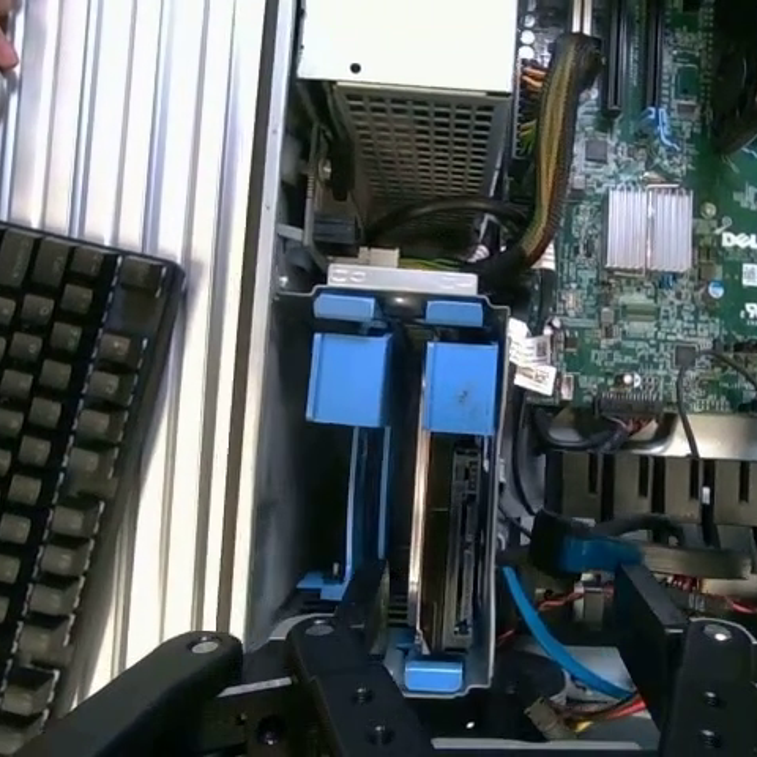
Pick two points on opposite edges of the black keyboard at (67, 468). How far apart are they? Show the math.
Actual size ≈ 23.3 cm
Endpoints: (67, 240), (67, 699)
Size in pixels = 699 - 240 = 459 px
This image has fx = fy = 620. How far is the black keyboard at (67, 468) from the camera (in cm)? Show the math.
Distance from the camera = focal length * actual size / size in pixels = 620 * 23.3 / 459 = 31.5 cm
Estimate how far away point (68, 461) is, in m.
0.305
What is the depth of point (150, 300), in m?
0.317
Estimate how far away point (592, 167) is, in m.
0.330
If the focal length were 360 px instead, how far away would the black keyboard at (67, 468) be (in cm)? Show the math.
Distance from the camera = focal length * actual size / size in pixels = 360 * 23.3 / 459 = 18.3 cm
